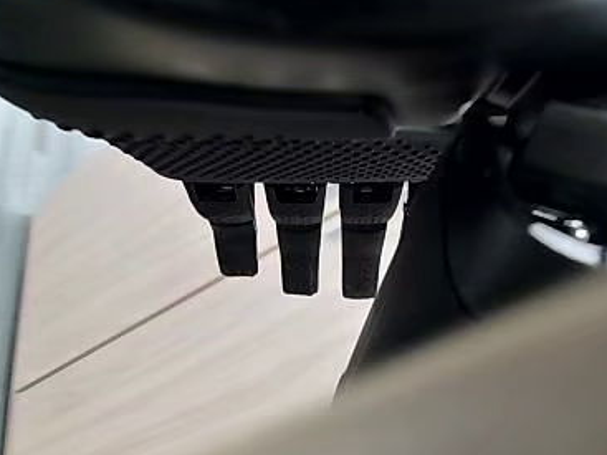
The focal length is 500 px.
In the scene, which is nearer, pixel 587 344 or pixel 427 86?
pixel 427 86

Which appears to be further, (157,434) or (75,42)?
(157,434)

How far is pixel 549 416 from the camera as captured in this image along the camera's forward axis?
0.10 metres

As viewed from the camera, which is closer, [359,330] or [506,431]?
[506,431]

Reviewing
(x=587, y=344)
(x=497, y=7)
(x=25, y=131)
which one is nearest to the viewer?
(x=497, y=7)

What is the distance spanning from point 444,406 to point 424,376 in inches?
0.46

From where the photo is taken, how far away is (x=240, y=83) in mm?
75

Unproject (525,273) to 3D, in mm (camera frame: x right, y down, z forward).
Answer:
(36, 7, 79)

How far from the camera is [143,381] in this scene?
636 mm

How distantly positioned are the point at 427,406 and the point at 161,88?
0.295 feet

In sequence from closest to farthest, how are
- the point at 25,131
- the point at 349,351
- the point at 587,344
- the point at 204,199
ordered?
the point at 587,344
the point at 204,199
the point at 349,351
the point at 25,131

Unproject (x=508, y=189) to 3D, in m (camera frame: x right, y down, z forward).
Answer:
(0.034, -0.006, 0.083)

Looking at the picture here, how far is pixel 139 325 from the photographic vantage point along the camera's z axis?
69.4cm

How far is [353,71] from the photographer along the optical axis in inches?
2.55

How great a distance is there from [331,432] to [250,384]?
16.69 inches

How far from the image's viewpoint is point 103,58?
2.97 inches

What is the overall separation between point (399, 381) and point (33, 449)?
0.75 metres

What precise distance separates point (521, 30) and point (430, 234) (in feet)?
0.14

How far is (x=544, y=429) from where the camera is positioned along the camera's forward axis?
0.341 feet

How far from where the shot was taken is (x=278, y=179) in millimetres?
95

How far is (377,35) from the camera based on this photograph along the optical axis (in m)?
0.06

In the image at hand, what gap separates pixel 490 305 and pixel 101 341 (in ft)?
2.37

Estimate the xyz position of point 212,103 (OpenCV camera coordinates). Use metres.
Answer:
(-0.013, -0.018, 0.080)
